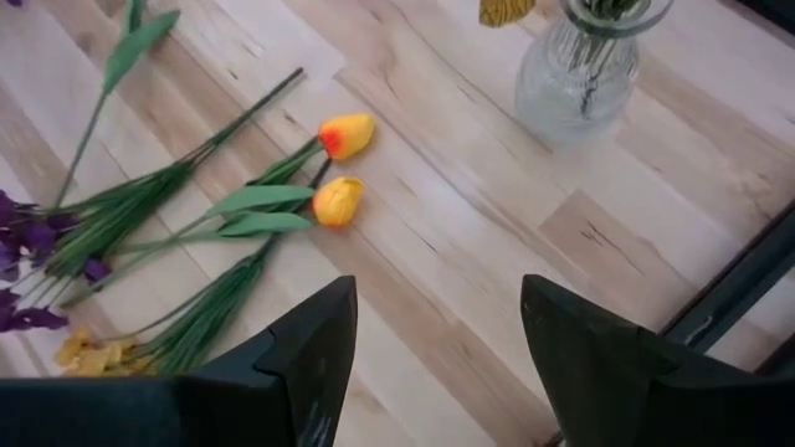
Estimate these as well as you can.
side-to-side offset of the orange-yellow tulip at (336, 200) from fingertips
That's 0.060 meters left.
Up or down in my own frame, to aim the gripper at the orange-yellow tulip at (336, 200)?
Move down.
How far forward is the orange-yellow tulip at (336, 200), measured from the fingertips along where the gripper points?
About 0.188 meters.
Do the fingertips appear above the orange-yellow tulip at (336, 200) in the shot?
No.
